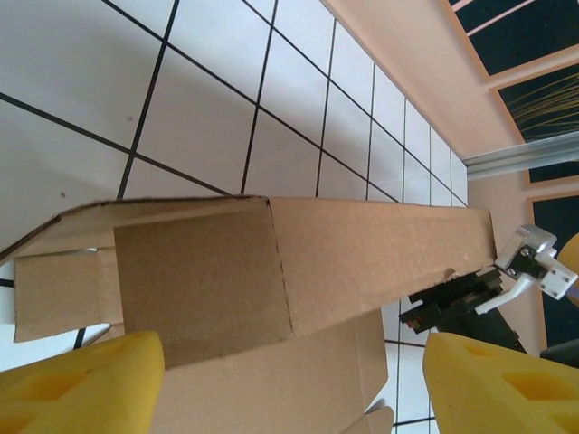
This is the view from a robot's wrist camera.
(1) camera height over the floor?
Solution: 0.246m.
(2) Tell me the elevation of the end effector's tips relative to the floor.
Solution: 0.178m.
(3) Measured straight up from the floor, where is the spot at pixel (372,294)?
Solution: 0.165m.
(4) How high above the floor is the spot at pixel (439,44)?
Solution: 0.075m.
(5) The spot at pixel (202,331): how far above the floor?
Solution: 0.148m.
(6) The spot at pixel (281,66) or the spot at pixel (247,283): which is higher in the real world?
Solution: The spot at pixel (247,283).
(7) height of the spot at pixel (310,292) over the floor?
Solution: 0.163m.
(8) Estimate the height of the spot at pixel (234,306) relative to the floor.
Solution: 0.153m.
